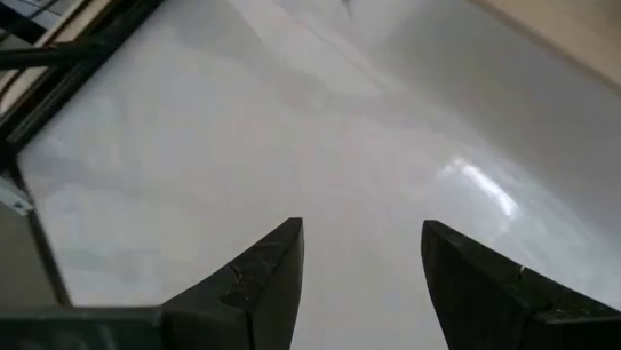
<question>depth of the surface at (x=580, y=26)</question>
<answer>About 21.0 cm</answer>
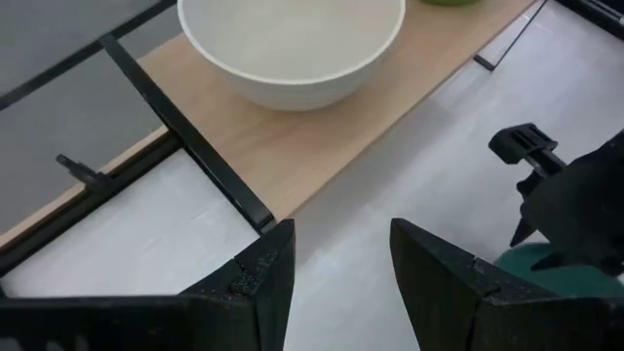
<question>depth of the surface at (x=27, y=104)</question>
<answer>About 138.0 cm</answer>
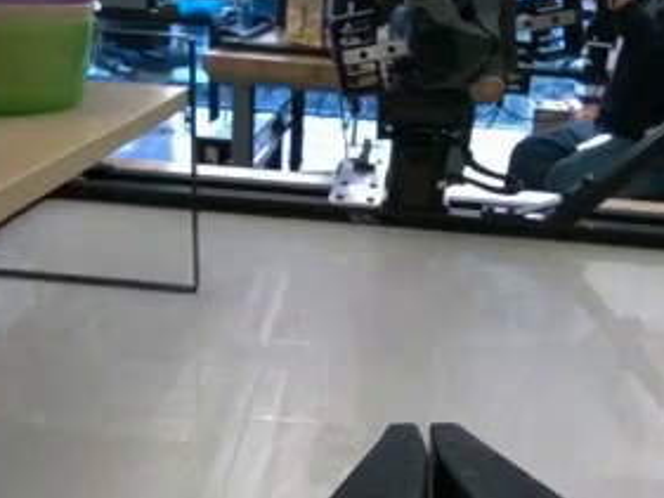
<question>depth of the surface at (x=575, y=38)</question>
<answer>About 59.2 cm</answer>
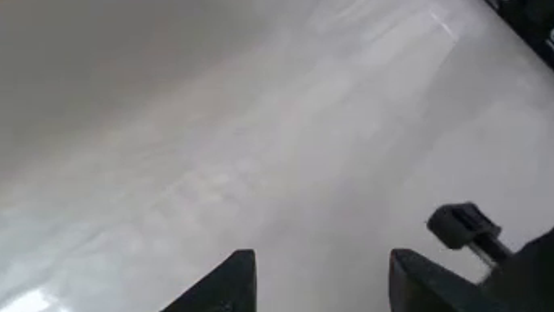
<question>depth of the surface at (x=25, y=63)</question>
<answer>About 41.4 cm</answer>
